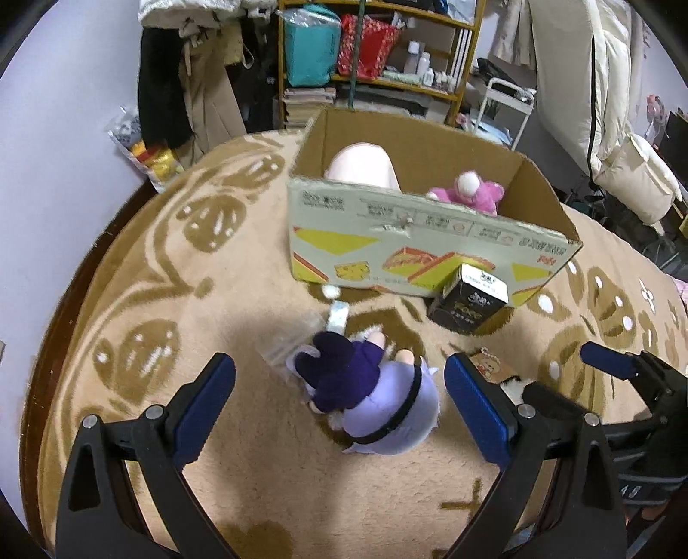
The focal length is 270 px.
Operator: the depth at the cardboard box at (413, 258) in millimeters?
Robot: Estimated at 193 millimeters.
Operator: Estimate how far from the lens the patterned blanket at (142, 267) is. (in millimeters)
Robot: Somewhere near 248 millimeters.
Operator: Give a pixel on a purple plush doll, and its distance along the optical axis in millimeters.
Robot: (370, 400), 147 millimeters
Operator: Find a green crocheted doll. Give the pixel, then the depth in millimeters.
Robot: This photo doesn't show any green crocheted doll.
